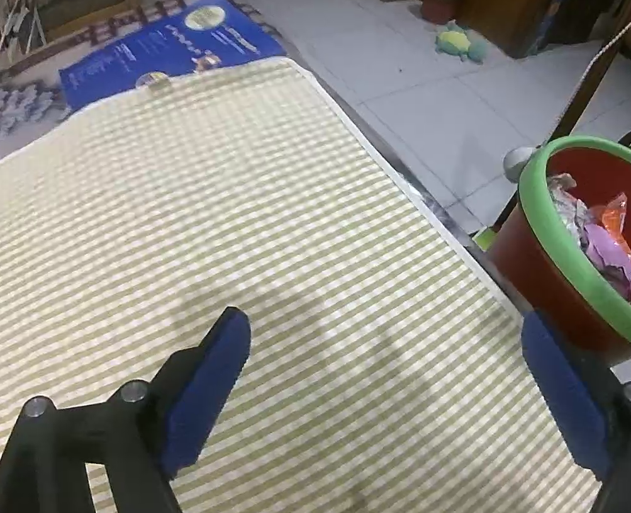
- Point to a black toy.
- I don't see the black toy anywhere in the frame.
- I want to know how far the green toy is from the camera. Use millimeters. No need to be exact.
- 1742 mm.
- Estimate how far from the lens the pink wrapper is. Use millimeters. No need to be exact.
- 287 mm.
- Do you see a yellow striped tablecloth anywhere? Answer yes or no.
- Yes.
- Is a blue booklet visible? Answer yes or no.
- Yes.
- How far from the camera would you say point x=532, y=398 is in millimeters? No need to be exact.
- 237 mm.
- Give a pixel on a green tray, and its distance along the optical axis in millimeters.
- I don't see a green tray.
